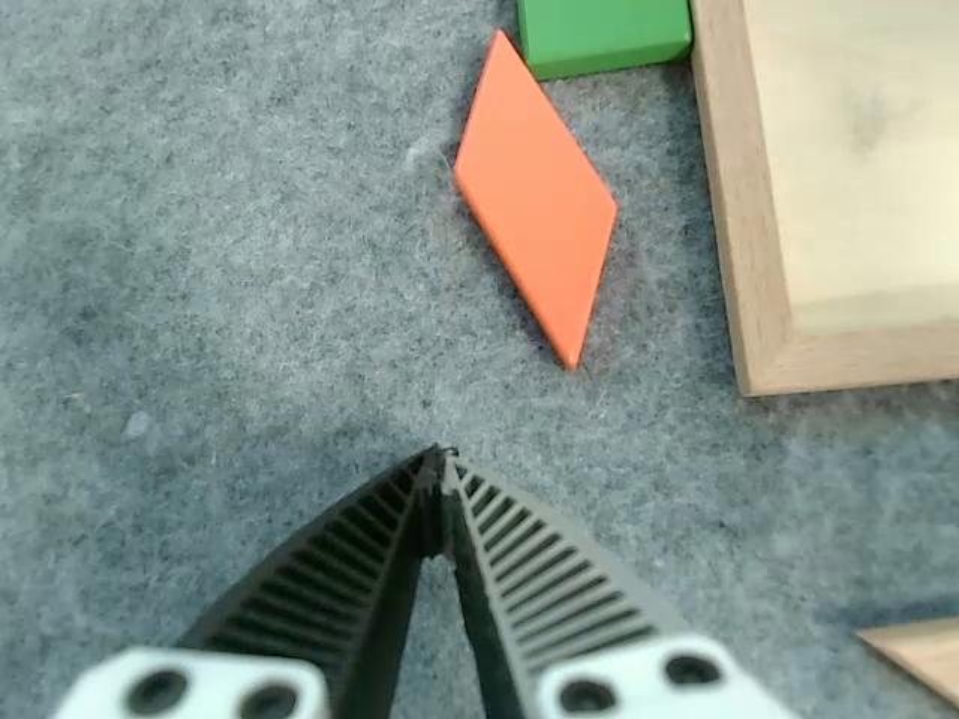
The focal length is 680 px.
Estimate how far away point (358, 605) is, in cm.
8.8
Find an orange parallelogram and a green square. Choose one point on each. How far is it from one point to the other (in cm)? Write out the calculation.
Orange parallelogram: pixel (544, 208), depth: about 13.6 cm
Green square: pixel (571, 36), depth: about 14.3 cm
Difference across the image: about 3.8 cm
Depth difference = 14.3 - 13.6 = 0.7 cm
Total distance = sqrt(difference across the image^2 + depth difference^2) = sqrt(3.8^2 + 0.7^2) = 3.9 cm
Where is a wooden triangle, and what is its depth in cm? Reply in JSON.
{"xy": [923, 647], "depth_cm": 11.4}
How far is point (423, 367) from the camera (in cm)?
14.4
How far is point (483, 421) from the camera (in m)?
0.140
